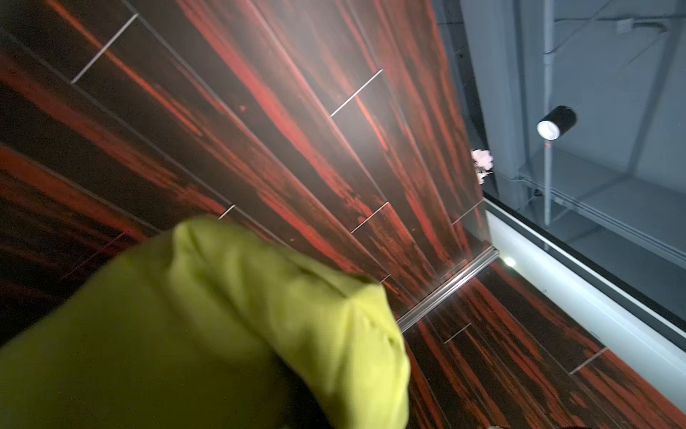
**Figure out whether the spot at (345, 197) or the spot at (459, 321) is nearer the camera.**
Should be the spot at (345, 197).

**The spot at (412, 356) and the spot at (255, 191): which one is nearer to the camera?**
It looks like the spot at (255, 191) is nearer.

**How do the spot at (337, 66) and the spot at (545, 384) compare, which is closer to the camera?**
It's the spot at (337, 66).

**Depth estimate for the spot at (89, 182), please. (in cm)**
Looks like 34.1 centimetres.

